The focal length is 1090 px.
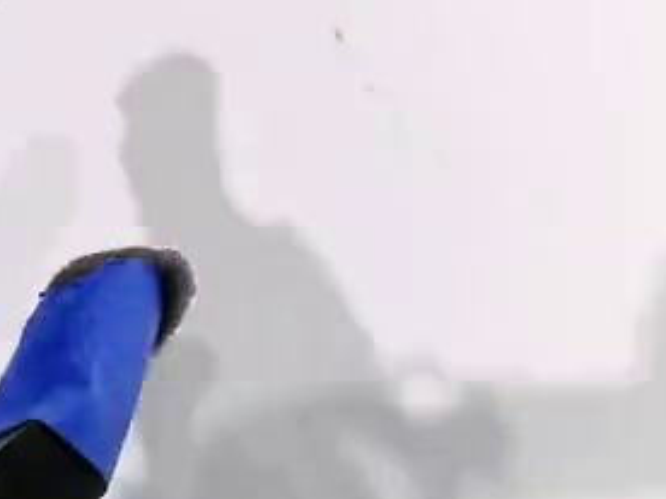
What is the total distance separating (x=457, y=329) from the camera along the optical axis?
6.79 inches

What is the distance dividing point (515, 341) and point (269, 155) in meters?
0.049

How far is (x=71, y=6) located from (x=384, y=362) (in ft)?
0.275

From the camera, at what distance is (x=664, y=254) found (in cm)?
16.0

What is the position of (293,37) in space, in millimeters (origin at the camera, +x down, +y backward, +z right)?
(-34, -175, -6)

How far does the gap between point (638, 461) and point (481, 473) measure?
0.023m

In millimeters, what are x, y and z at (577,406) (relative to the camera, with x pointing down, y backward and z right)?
(23, -167, 36)

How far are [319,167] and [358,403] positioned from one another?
0.127 feet

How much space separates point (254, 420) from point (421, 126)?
0.192 ft

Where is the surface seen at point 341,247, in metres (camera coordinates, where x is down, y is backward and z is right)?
(0.000, -0.178, 0.001)

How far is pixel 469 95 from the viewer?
6.53 inches

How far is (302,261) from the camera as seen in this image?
18.1 cm

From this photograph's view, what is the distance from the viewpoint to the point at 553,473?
170 mm

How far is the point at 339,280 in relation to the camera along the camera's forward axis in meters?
0.179

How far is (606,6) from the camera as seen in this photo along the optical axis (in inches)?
6.19

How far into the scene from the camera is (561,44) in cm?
16.0

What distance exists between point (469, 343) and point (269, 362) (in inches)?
1.37

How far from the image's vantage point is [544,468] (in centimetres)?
17.1
